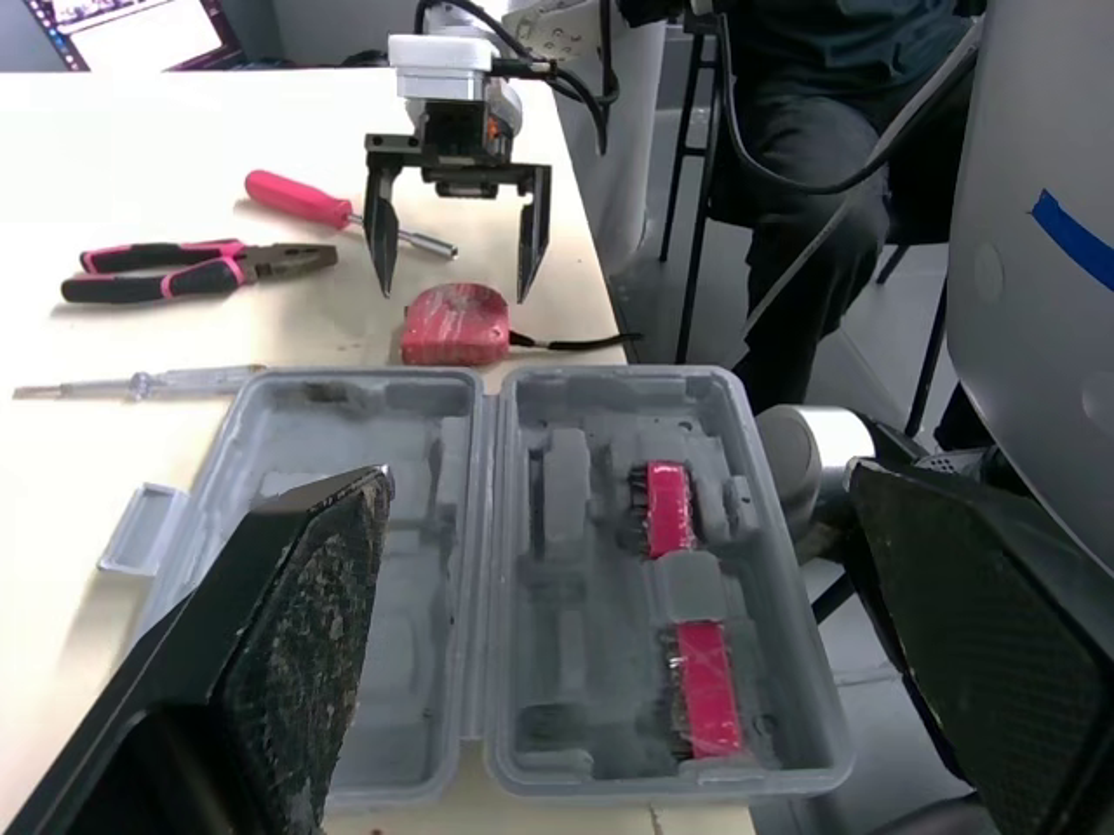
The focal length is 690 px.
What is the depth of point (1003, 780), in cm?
6.9
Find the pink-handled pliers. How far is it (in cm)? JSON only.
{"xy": [218, 265], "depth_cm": 40.1}
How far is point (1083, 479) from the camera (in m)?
0.198
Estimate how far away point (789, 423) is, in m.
0.418
